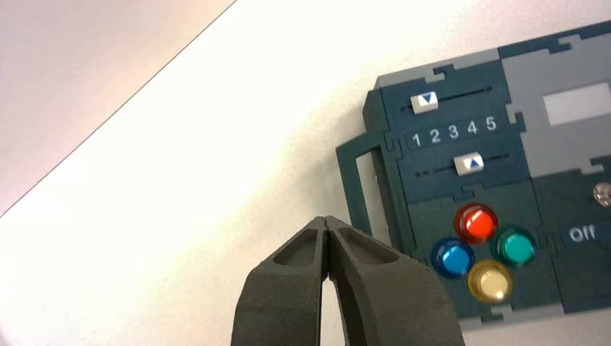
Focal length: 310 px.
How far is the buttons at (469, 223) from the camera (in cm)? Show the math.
Real size ≈ 3.4 cm
Endpoints: (454, 223), (498, 223)
Size in pixels = 498 - 454 = 44 px
Distance = focal length · real size / size in pixels = 310 · 3.4 / 44 = 24.0 cm
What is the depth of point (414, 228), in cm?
26.1
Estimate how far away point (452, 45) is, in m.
0.34
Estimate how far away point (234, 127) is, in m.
0.37
